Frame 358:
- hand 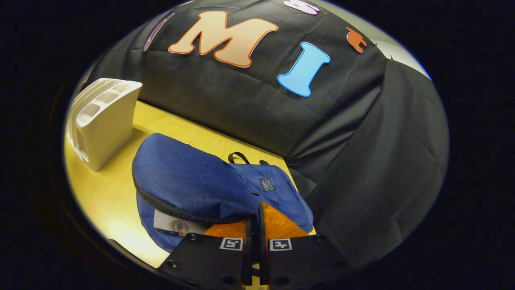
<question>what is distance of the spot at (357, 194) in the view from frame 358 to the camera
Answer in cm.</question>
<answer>52.6 cm.</answer>
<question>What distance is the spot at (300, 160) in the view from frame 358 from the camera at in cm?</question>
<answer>67.1 cm.</answer>
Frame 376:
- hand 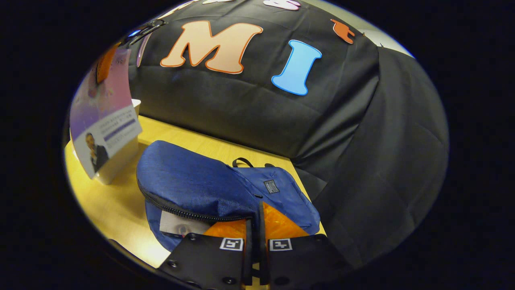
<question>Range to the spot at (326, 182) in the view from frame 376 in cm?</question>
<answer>70.5 cm.</answer>
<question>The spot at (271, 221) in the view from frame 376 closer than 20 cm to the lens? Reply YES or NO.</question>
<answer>YES.</answer>
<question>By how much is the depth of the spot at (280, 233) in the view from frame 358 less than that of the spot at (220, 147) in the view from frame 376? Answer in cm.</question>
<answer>42.5 cm.</answer>
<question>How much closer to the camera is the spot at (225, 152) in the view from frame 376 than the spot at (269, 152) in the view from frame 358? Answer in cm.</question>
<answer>12.4 cm.</answer>
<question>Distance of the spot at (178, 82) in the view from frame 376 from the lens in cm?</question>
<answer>37.7 cm.</answer>
